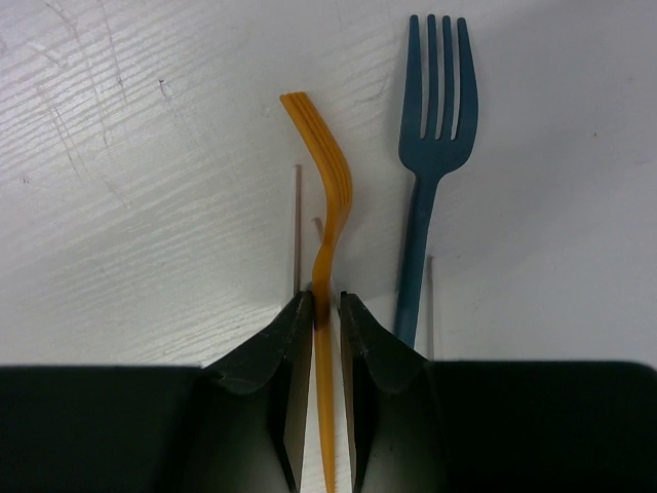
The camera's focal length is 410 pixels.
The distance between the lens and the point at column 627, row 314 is 164 mm.
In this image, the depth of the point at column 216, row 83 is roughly 124 mm.
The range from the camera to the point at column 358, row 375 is 74 mm.
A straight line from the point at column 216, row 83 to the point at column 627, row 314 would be 181 mm long.
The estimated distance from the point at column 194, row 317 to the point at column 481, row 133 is 122 mm.
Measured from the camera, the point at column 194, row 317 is 152 mm away.
